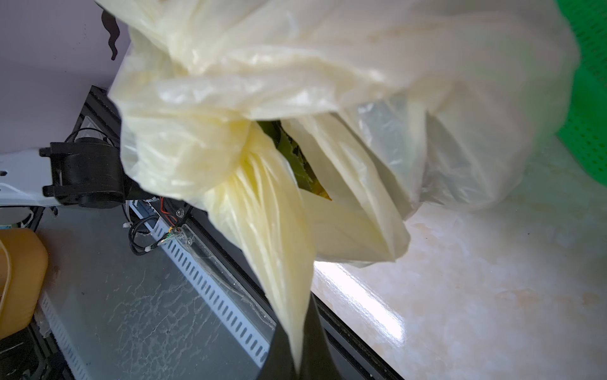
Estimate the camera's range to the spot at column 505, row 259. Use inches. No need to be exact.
The depth of the spot at column 505, row 259 is 9 inches.
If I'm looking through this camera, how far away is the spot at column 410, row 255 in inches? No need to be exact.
Along the camera's viewing axis, the spot at column 410, row 255 is 11 inches out.
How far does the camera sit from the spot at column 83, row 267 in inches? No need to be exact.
In camera coordinates, the spot at column 83, row 267 has a depth of 19 inches.
